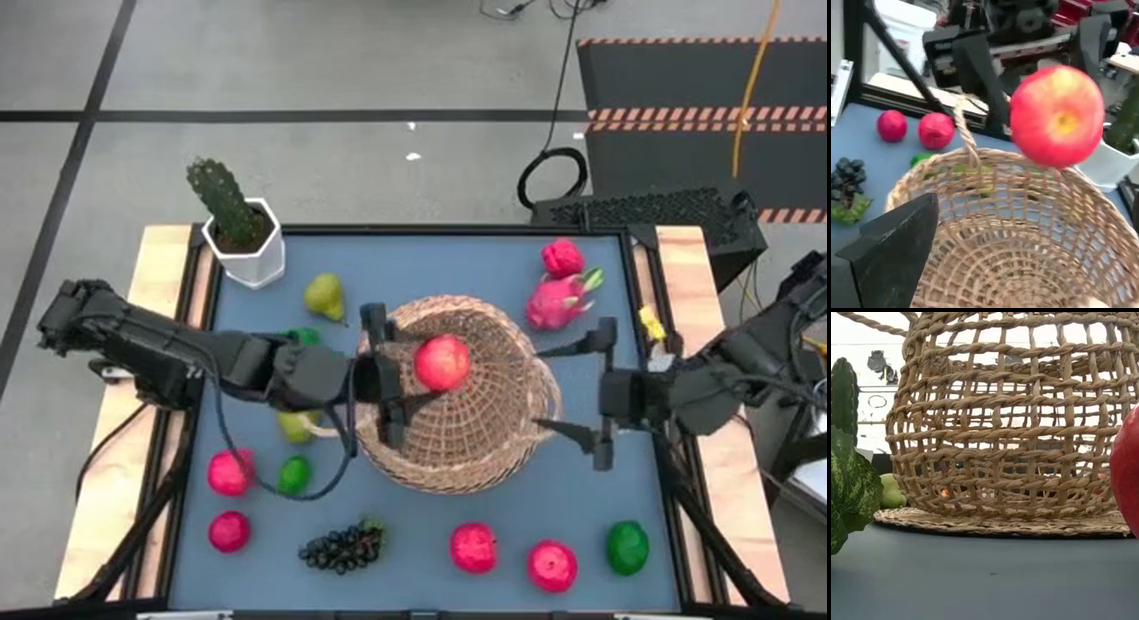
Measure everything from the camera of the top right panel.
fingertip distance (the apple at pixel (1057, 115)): 3.5 in
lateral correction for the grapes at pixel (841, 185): left
